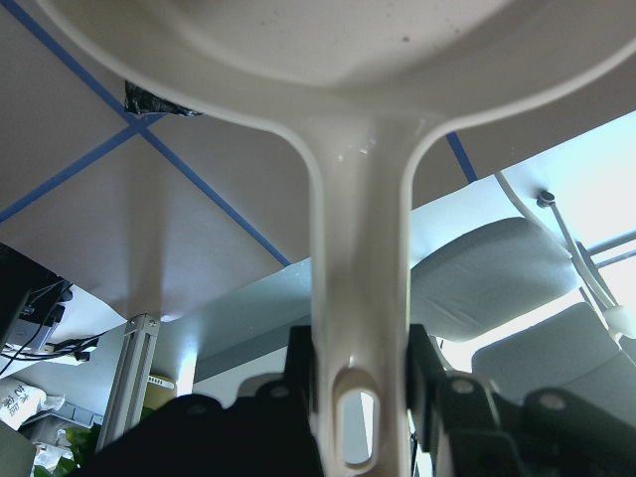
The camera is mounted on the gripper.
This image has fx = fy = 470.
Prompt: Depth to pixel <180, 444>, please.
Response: 9.2 cm

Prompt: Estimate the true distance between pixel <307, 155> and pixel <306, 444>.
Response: 9.2 cm

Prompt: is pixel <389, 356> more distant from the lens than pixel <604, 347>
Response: nope

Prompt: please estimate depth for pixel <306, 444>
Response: 8.2 cm

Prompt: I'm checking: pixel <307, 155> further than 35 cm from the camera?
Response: nope

